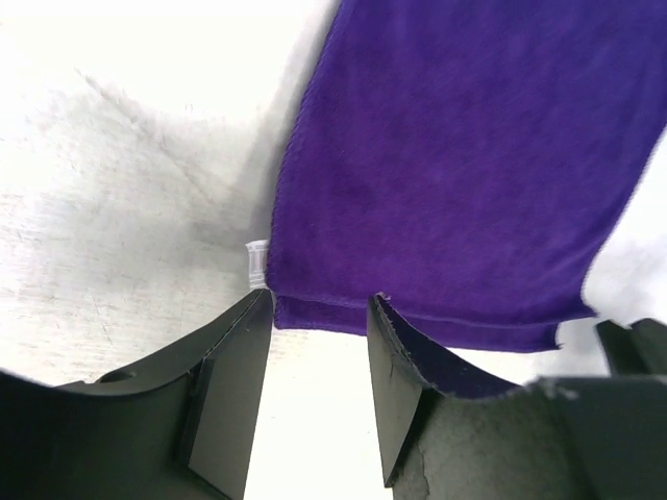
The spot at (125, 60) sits 14.6 cm from the camera.
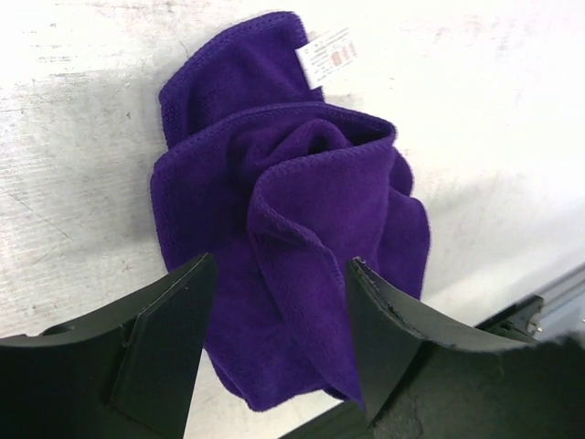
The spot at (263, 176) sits 17.5 cm from the camera.
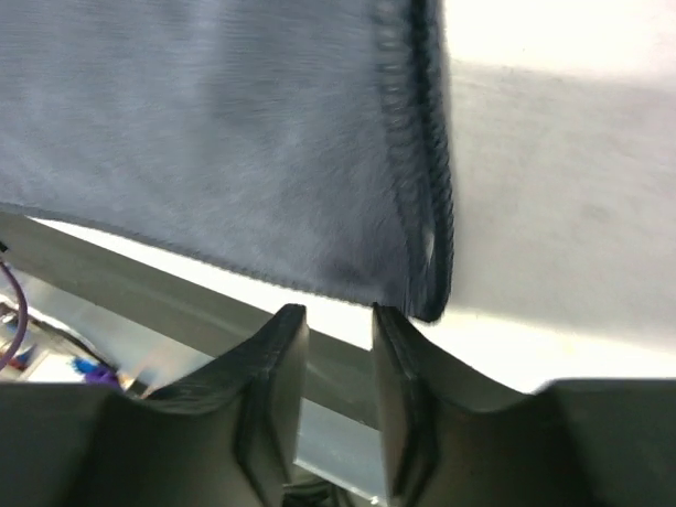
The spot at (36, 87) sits 15.5 cm from the camera.
